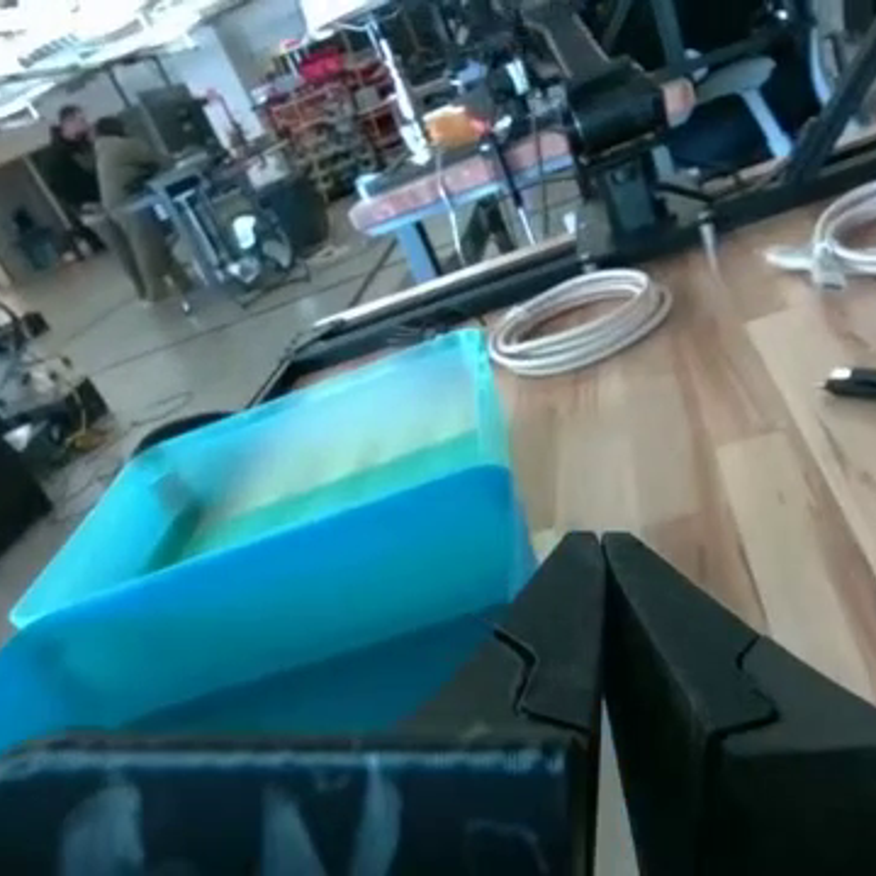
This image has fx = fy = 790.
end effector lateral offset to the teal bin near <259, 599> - 0.14 m left
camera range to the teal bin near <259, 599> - 0.37 m
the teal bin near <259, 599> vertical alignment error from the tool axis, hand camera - 0.14 m down
